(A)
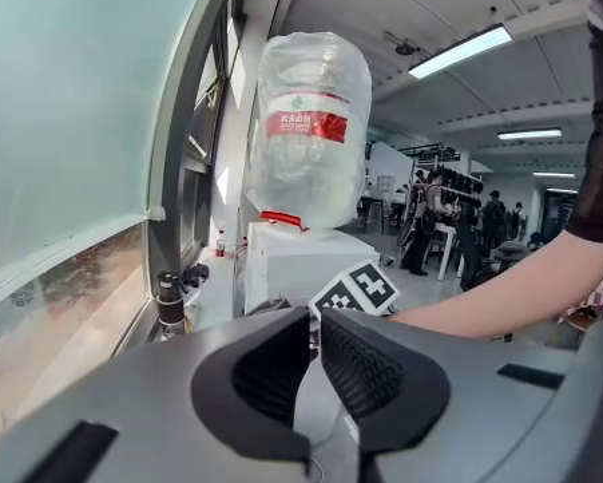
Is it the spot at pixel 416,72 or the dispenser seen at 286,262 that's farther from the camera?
the spot at pixel 416,72

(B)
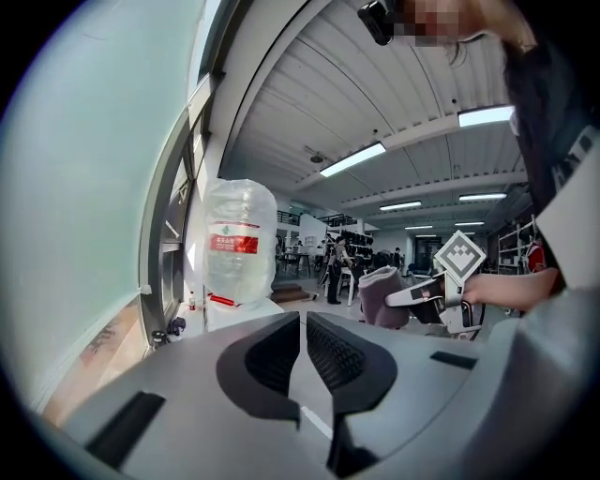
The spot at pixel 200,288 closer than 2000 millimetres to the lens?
yes

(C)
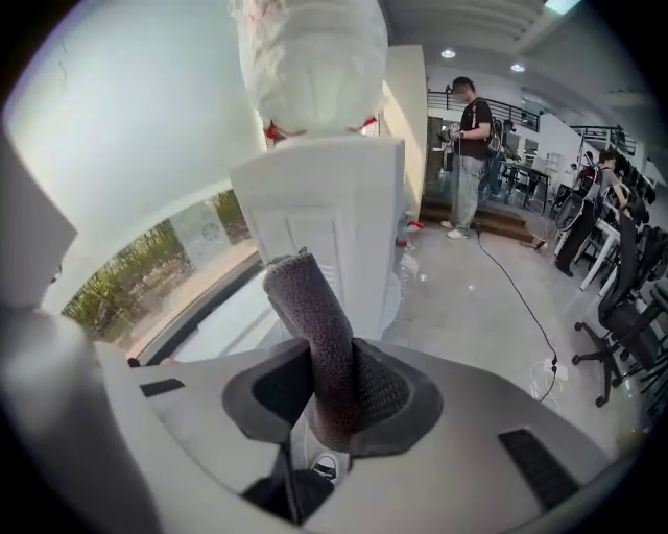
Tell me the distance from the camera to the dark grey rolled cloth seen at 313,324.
about 88 millimetres

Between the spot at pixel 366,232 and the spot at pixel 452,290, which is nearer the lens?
the spot at pixel 366,232

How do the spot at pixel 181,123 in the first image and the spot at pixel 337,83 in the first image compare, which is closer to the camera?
the spot at pixel 337,83 in the first image

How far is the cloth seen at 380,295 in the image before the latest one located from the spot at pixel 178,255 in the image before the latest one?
about 1841 millimetres

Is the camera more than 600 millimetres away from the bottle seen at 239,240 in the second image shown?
no

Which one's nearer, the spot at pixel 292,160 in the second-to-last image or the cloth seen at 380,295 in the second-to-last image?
the cloth seen at 380,295 in the second-to-last image

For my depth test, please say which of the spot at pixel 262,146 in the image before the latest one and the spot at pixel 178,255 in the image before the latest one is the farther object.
the spot at pixel 262,146 in the image before the latest one

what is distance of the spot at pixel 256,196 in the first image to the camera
about 477 millimetres

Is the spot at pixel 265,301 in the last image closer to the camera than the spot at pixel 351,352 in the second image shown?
no

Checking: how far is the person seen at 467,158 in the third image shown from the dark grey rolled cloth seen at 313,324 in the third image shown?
about 1939 millimetres

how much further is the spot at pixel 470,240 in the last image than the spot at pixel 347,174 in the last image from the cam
about 1313 millimetres

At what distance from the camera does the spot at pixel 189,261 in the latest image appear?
about 535 millimetres

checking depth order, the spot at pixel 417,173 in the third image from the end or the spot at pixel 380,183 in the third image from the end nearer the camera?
the spot at pixel 417,173 in the third image from the end

